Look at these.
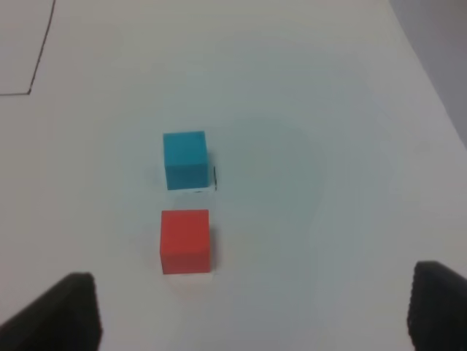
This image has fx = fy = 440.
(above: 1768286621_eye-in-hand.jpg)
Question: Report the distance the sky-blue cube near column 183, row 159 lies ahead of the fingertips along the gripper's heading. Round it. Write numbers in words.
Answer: Twenty-eight centimetres.

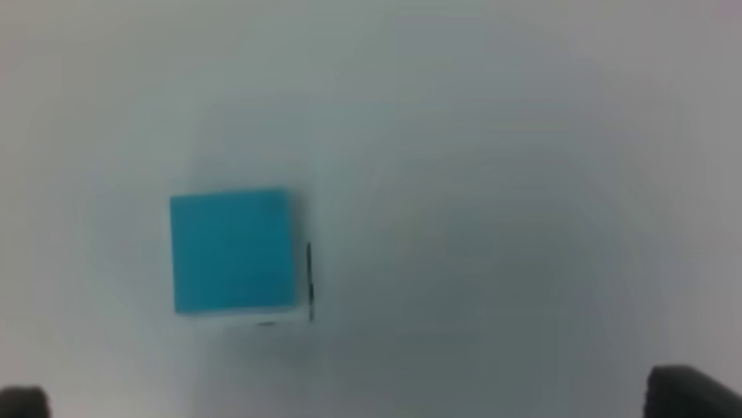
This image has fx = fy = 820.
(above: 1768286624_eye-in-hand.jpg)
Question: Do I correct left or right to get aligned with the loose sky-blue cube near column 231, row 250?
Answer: Left.

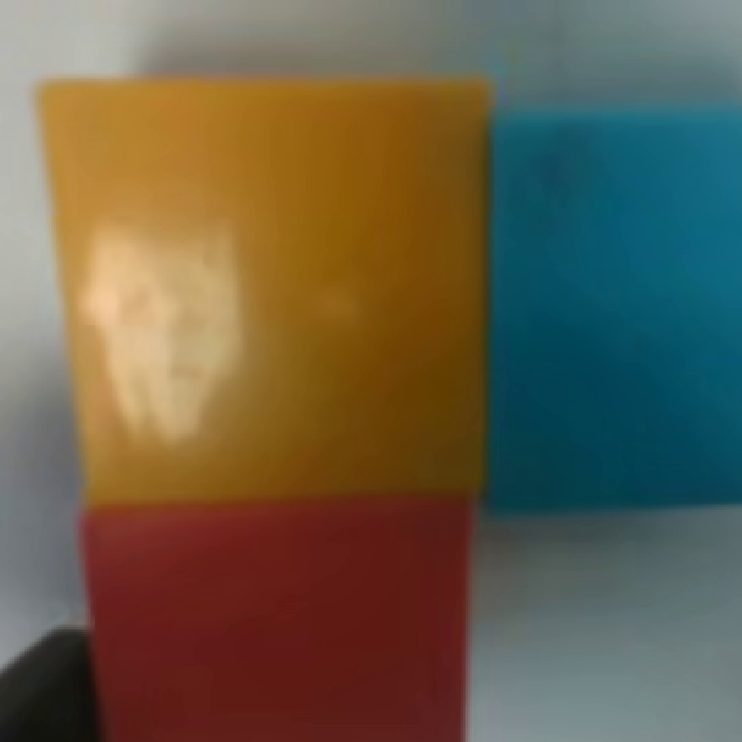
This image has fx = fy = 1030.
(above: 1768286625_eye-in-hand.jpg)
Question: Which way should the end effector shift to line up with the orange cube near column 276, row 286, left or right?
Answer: Left.

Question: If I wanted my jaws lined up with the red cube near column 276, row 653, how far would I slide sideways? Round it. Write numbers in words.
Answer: Left: two centimetres.

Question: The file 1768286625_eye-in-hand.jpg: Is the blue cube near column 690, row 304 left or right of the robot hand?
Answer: Right.

